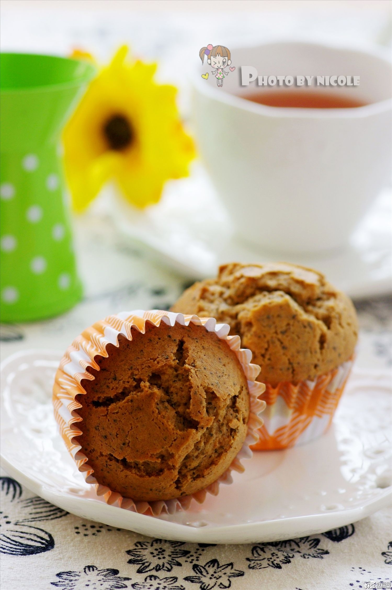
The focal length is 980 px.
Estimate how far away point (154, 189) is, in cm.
51.6
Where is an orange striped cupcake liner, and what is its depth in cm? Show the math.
Pixel: (98, 347)
Opposite edges: (60, 366), (256, 440)
Apparent size = √((256 − 60)² + (440 − 366)²) = 210 px
Real size ≈ 6.9 cm
Depth = focal length × real size ÷ apparent size = 980 × 6.9 ÷ 210 = 32.2 cm
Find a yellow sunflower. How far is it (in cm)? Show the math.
Pixel: (125, 135)
Opposite edges: (81, 210), (141, 62)
Apparent size = √((141 − 81)² + (210 − 62)²) = 160 px
Real size ≈ 8.5 cm
Depth = focal length × real size ÷ apparent size = 980 × 8.5 ÷ 160 = 52.1 cm
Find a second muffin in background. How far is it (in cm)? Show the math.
Pixel: (285, 340)
Opposite edges: (244, 264), (329, 423)
Apparent size = √((329 − 244)² + (423 − 264)²) = 180 px
Real size ≈ 6.6 cm
Depth = focal length × real size ÷ apparent size = 980 × 6.6 ÷ 180 = 35.9 cm
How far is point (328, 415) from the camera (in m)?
0.363
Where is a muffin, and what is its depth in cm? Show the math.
Pixel: (156, 405)
Opposite edges: (54, 393), (259, 419)
Apparent size = √((259 − 54)² + (419 − 393)²) = 207 px
Real size ≈ 6.7 cm
Depth = focal length × real size ÷ apparent size = 980 × 6.7 ÷ 207 = 31.7 cm
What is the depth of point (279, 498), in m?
0.330
